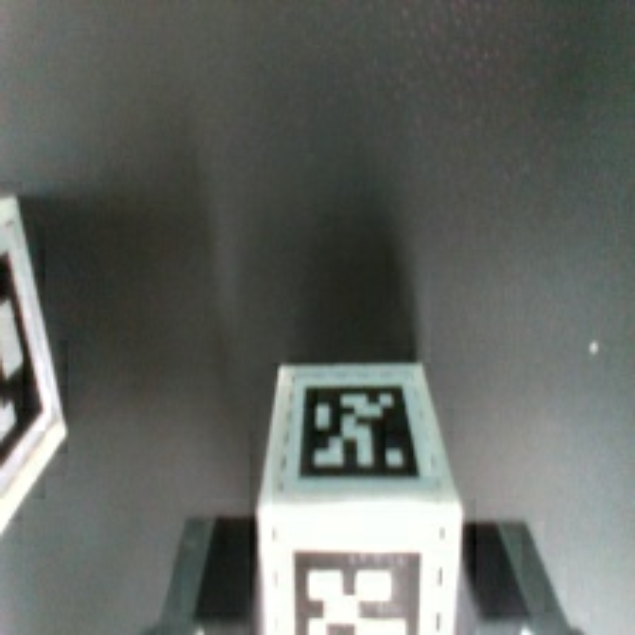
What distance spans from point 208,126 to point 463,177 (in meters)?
0.05

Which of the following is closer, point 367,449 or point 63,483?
point 367,449

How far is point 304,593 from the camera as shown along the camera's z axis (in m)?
0.06

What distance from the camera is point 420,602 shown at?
6.4 cm

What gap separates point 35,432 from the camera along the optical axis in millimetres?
90

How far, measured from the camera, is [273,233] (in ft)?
0.30

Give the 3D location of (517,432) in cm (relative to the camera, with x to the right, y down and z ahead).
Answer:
(4.3, 1.5, 9.9)

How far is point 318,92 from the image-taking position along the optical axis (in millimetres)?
86

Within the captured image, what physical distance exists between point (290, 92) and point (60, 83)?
0.04m

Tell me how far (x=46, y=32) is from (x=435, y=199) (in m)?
0.08

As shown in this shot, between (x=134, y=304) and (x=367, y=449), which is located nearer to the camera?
(x=367, y=449)

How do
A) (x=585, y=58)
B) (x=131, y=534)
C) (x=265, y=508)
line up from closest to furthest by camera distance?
(x=265, y=508) → (x=585, y=58) → (x=131, y=534)

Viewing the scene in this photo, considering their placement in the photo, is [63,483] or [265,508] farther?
[63,483]

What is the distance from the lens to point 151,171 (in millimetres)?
89

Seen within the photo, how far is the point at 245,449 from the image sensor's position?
10.0cm

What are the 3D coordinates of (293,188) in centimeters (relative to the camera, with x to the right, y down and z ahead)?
(-0.6, -1.4, 8.9)

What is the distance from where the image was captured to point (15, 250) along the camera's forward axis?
0.291ft

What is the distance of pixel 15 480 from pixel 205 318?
0.04 m

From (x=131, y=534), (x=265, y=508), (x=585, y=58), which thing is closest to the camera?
(x=265, y=508)

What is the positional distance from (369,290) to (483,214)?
2.4 cm

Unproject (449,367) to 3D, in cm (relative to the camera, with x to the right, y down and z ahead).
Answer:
(2.7, 0.7, 9.6)

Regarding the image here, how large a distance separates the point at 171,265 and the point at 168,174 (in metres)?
0.01

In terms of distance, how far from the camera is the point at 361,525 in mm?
62
